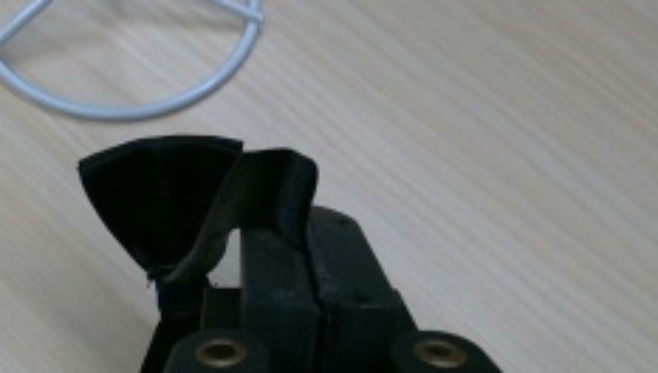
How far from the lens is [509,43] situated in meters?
0.322

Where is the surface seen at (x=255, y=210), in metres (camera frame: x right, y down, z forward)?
(-0.013, 0.004, 0.110)

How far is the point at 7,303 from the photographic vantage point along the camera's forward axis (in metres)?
0.216

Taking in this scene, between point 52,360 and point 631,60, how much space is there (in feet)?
1.014

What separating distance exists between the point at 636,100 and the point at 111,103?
0.832 feet

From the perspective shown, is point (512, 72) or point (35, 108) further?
point (512, 72)

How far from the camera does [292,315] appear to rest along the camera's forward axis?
8.0 centimetres

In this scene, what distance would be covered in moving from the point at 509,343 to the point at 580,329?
3.4 cm

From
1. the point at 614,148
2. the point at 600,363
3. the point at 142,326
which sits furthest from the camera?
the point at 614,148

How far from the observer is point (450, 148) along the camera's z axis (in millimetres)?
291

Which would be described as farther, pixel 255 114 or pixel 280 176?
pixel 255 114

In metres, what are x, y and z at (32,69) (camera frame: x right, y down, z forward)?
(-0.129, -0.051, 0.253)

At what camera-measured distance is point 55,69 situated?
0.256m

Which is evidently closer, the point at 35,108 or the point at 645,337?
the point at 35,108

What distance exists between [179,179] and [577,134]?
21.9cm

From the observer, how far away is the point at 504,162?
296mm

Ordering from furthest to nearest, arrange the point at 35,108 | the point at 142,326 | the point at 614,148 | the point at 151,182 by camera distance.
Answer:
the point at 614,148 → the point at 35,108 → the point at 142,326 → the point at 151,182

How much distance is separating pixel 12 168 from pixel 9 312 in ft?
0.195

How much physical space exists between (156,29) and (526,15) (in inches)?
7.33

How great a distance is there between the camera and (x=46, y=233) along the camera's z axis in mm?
230

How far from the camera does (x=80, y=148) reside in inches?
9.68

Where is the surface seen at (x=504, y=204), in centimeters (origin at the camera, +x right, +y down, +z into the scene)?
(7.6, 0.9, 28.7)

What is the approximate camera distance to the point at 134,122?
25.6 cm
